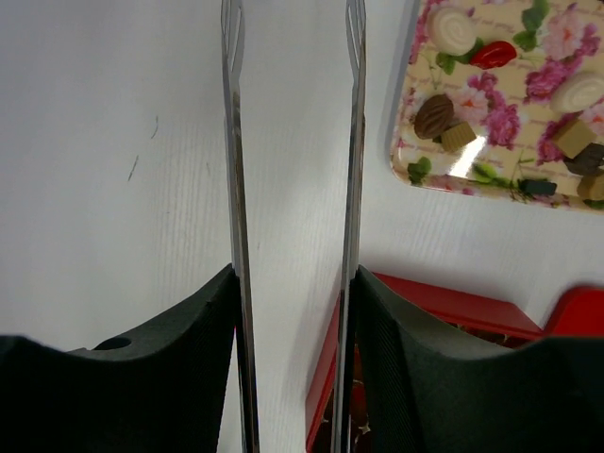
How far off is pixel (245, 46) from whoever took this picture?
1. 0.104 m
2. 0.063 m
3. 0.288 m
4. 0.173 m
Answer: 3.
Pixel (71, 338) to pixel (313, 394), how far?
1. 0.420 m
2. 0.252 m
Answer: 2.
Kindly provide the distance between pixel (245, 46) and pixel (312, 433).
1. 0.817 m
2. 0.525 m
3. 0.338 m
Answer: 3.
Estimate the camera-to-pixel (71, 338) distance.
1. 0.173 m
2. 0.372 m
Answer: 2.
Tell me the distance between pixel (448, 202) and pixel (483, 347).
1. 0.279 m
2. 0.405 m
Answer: 1.
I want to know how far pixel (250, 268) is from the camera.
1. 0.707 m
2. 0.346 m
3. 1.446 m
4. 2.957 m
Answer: 2.
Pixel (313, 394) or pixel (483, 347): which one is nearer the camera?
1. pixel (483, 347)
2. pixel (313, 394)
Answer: 1.
